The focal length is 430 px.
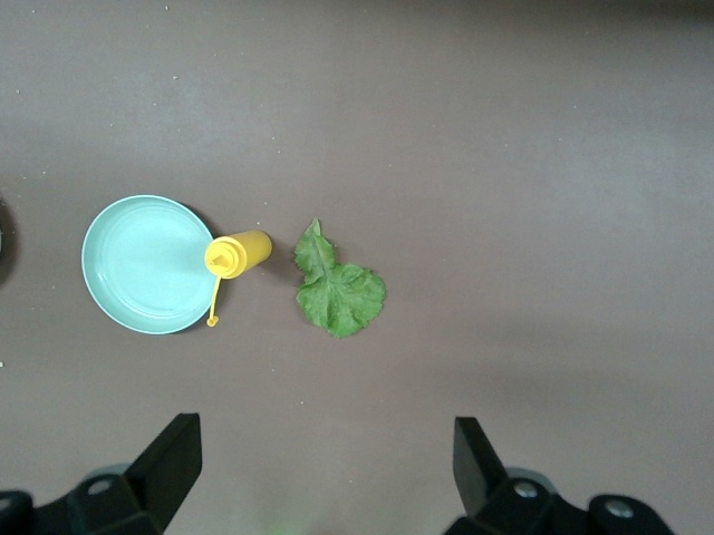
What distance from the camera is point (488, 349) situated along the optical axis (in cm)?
63.3

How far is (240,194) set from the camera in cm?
61.0

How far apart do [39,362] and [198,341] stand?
255 mm

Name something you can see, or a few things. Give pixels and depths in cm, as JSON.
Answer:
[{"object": "lettuce", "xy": [336, 290], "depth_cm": 61.6}]

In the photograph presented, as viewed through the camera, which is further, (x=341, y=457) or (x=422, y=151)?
(x=341, y=457)

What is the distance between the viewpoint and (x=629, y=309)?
61.7 centimetres

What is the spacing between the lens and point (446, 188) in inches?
23.60

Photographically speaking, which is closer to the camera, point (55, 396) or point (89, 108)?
point (89, 108)

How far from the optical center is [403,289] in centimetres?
62.3

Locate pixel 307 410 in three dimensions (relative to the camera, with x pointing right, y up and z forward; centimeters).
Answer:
(-8.0, -21.7, 66.0)

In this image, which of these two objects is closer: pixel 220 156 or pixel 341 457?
pixel 220 156

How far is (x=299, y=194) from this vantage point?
60.7cm

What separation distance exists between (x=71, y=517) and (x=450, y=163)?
570mm

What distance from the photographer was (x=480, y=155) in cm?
59.1

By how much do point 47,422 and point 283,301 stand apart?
1.419 ft

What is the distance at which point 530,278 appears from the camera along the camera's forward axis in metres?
0.615

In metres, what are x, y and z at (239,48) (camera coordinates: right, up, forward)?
(-0.163, 0.298, 0.579)

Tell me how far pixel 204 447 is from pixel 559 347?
564mm
